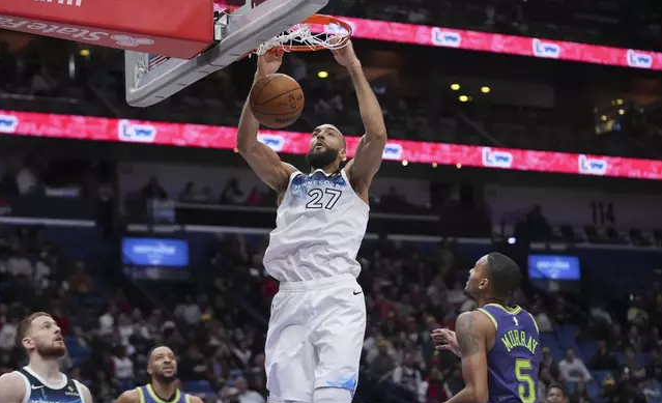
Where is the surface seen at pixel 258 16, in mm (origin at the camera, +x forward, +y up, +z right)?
(4879, 845, -330)

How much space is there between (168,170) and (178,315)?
522 cm

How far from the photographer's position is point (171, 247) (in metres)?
18.2

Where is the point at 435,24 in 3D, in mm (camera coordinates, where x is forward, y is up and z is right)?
(19094, 3158, 1866)

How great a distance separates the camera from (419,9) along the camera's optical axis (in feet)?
63.8

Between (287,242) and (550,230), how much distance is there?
17.2 meters

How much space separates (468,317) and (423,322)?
1146cm

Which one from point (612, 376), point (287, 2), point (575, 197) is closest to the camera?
point (287, 2)

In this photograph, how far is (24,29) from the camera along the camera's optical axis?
474cm

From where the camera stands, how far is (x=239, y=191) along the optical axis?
794 inches

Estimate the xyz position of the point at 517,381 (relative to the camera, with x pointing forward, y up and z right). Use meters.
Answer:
(5.18, -0.87, 0.90)

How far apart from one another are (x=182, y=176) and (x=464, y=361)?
1584cm

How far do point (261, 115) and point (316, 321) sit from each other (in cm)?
105

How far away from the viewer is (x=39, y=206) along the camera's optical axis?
1746 cm

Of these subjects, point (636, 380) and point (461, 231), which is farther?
point (461, 231)

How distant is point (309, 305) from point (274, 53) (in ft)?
4.36

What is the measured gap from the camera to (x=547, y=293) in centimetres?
2045

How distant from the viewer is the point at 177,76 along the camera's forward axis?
5.38 metres

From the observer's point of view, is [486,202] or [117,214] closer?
[117,214]

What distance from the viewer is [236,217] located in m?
19.3

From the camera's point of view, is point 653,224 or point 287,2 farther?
point 653,224

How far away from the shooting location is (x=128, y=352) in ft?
44.7

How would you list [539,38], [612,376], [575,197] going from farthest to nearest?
[575,197], [539,38], [612,376]
